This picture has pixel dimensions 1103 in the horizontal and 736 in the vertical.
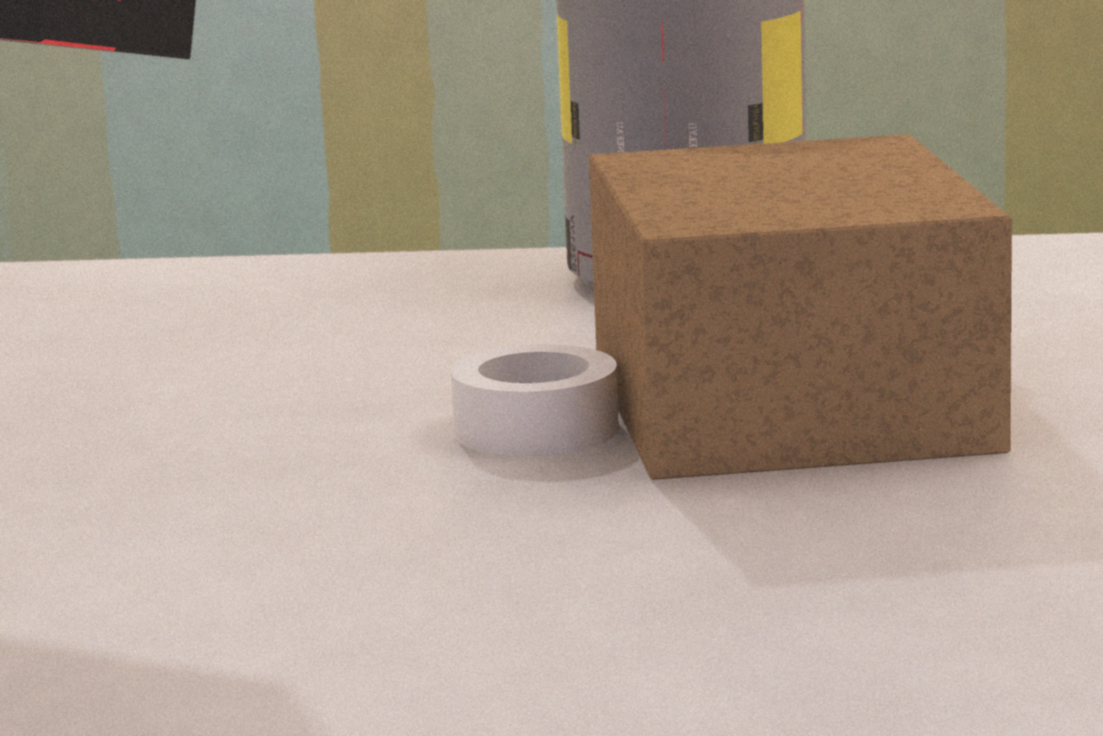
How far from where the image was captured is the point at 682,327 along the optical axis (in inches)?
28.81

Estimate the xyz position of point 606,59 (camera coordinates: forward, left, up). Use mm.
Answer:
(898, -18, 101)

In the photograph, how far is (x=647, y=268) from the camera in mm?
726

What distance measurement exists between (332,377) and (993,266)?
221 millimetres

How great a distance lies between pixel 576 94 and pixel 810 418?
20.9 centimetres

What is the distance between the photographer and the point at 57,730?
59.8cm

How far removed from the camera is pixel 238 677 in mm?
622

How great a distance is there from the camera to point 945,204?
749mm

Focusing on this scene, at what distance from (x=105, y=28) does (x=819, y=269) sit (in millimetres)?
198

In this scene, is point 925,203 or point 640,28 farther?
point 640,28

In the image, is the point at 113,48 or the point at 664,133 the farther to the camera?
the point at 664,133

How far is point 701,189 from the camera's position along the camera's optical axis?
780mm

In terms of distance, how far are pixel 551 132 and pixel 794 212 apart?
327.2 centimetres

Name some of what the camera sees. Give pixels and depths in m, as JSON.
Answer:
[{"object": "box", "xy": [801, 305], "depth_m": 0.734}]

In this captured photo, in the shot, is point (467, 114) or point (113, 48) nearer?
point (113, 48)

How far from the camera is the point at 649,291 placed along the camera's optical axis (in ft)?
2.388

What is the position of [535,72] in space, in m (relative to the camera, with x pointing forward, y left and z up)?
(3.983, 0.023, 0.429)

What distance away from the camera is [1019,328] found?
0.872 metres
